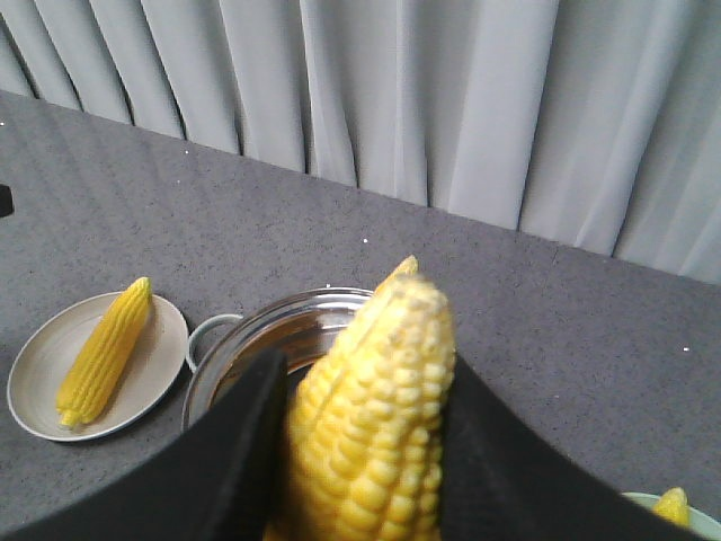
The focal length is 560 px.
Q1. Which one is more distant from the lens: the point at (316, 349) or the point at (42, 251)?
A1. point at (42, 251)

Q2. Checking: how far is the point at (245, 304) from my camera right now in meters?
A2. 0.704

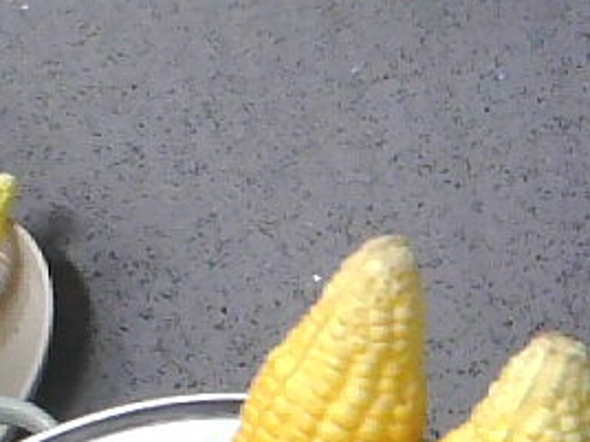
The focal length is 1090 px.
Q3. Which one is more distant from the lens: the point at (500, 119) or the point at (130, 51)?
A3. point at (130, 51)

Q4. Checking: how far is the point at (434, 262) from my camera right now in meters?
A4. 0.478

